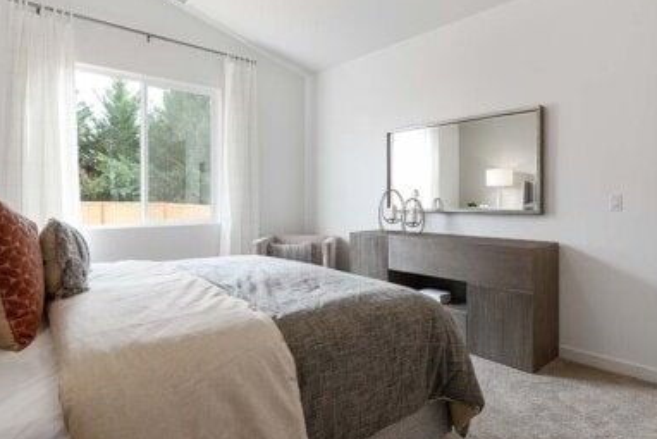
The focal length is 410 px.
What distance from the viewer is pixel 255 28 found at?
3993 mm

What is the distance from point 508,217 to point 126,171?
10.7 ft

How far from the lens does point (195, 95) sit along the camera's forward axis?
4.16m

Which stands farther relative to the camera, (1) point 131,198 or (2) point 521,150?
(1) point 131,198

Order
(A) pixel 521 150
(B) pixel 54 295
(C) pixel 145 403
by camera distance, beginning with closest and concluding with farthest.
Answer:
(C) pixel 145 403, (B) pixel 54 295, (A) pixel 521 150

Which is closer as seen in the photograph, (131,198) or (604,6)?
(604,6)

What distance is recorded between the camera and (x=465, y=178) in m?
3.23

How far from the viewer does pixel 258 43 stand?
14.2 ft

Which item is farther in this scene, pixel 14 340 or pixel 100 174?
pixel 100 174

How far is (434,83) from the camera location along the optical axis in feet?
11.3

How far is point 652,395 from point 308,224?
3.49 meters

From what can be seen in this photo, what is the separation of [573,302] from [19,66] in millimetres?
4272

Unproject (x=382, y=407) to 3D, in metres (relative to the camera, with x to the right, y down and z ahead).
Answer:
(0.19, 0.62, 1.40)

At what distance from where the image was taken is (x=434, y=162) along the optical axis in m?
3.46

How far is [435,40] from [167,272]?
279cm

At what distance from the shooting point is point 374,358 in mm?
1381

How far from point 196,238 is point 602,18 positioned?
3737 millimetres

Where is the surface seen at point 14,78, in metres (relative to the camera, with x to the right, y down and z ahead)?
(-2.28, -1.05, 3.19)

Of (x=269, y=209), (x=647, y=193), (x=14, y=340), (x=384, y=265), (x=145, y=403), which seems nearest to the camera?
(x=145, y=403)

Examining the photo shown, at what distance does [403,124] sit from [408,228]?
0.96 m

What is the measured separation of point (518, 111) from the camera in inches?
111

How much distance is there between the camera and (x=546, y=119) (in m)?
2.71

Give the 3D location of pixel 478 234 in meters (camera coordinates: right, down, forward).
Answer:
(1.21, 0.12, 3.19)
